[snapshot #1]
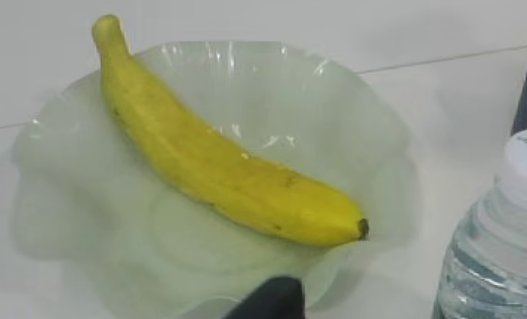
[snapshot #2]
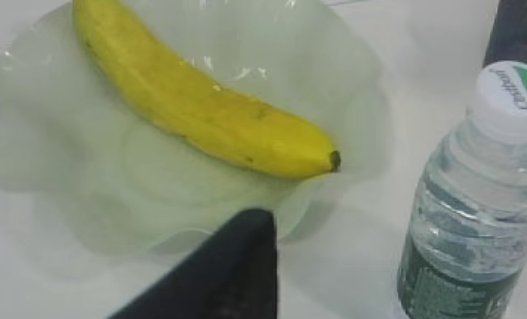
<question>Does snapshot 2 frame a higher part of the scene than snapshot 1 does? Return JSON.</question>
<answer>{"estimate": "no"}</answer>
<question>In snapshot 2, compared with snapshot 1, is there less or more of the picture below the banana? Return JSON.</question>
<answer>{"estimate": "more"}</answer>
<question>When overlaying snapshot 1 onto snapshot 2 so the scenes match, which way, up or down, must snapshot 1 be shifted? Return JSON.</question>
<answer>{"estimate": "up"}</answer>
